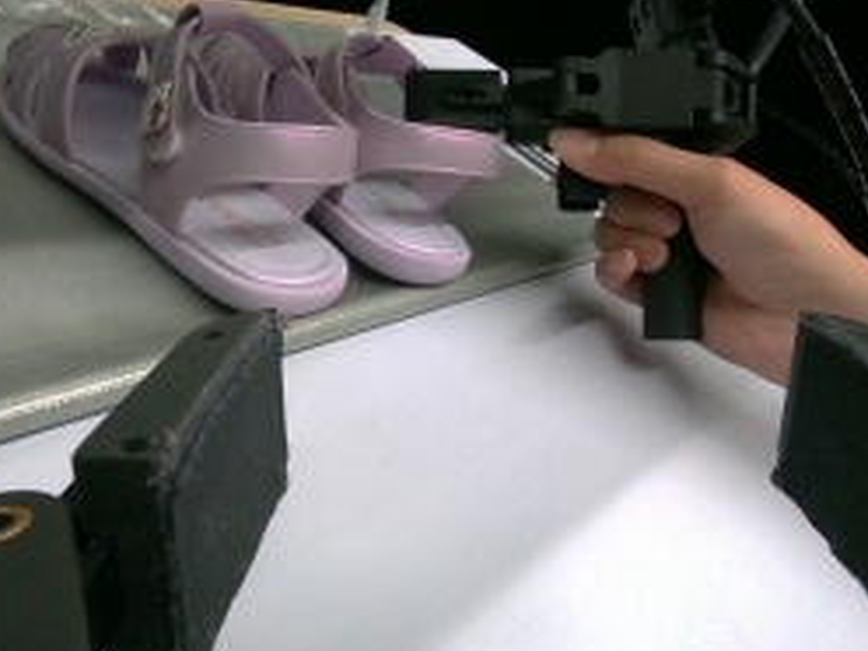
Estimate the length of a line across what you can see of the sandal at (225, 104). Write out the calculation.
True size ~ 8.4 cm
Opposite edges: (129, 227), (278, 37)
Size in the image = sqrt((278 - 129)**2 + (227 - 37)**2) = 241 px
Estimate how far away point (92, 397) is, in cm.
19.5
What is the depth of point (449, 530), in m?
0.214
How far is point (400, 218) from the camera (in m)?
0.302
